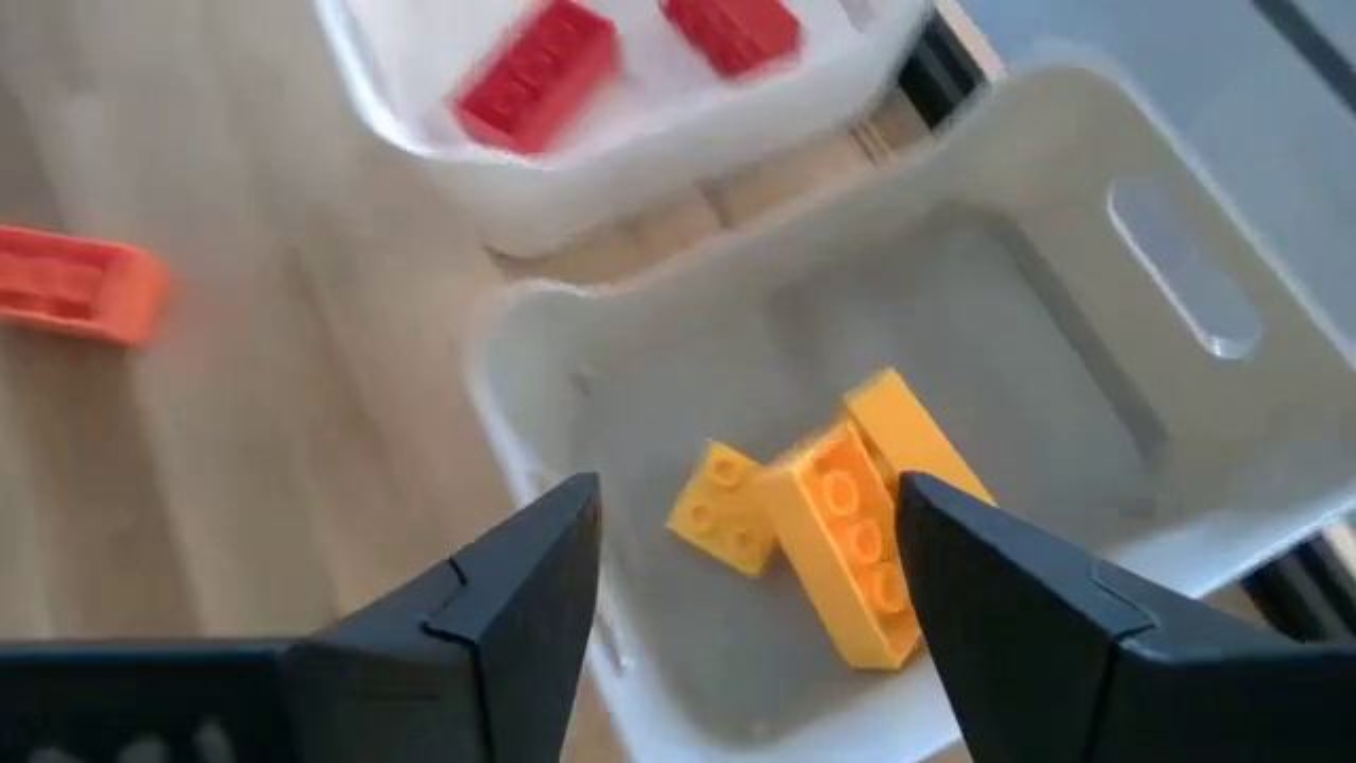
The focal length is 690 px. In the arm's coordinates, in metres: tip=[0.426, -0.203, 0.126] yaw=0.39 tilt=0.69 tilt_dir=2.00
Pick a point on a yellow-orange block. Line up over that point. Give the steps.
Yellow-orange block: pixel (821, 488)
Where the gripper would land: (734, 557)
Offset right in the image ≈ 0.024 m
Offset up in the image ≈ 0.017 m
Image right, in the arm's axes = (cos(yaw), sin(yaw)) = (cos(0.39), sin(0.39)) = (0.925, 0.380)
Image up, in the arm's axes = (-sin(yaw), cos(yaw)) = (-0.380, 0.925)
Move = offset right × image right + offset up × image up = 0.024 × (0.925, 0.380) + 0.017 × (-0.380, 0.925) = (0.016, 0.025) m
Goal = tip + move = (0.426, -0.203) + (0.016, 0.025) = (0.442, -0.178) m
Length of the move = √(0.016² + 0.025²) = 0.030 m
Lined up to begin with (within 0.02 m)? 0.030 ≥ 0.02, so no
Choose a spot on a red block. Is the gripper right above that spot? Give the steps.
Red block: pixel (547, 66)
Where the gripper would land: (734, 557)
Offset right in the image ≈ -0.069 m
Offset up in the image ≈ 0.177 m
Image right, in the arm's axes = (cos(yaw), sin(yaw)) = (cos(0.39), sin(0.39)) = (0.925, 0.380)
Image up, in the arm's axes = (-sin(yaw), cos(yaw)) = (-0.380, 0.925)
Move = offset right × image right + offset up × image up = -0.069 × (0.925, 0.380) + 0.177 × (-0.380, 0.925) = (-0.131, 0.138) m
Goal = tip + move = (0.426, -0.203) + (-0.131, 0.138) = (0.295, -0.065) m
Length of the move = √((-0.131)² + 0.138²) = 0.190 m
Lined up (within 0.02 m)? 0.190 ≥ 0.02, so no
